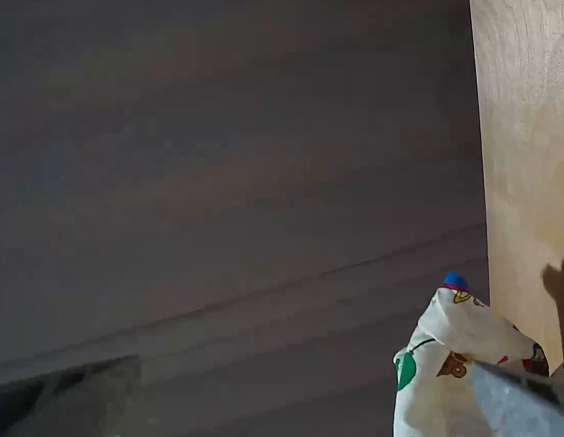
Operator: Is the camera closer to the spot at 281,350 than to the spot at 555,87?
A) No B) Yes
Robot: A) No
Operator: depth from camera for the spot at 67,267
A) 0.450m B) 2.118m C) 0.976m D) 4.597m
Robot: C) 0.976m
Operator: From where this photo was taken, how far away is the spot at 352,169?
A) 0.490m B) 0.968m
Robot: B) 0.968m
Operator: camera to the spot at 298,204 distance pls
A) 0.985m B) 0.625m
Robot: A) 0.985m
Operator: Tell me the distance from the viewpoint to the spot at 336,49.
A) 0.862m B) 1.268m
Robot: A) 0.862m
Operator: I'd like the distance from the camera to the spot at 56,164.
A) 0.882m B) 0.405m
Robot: A) 0.882m
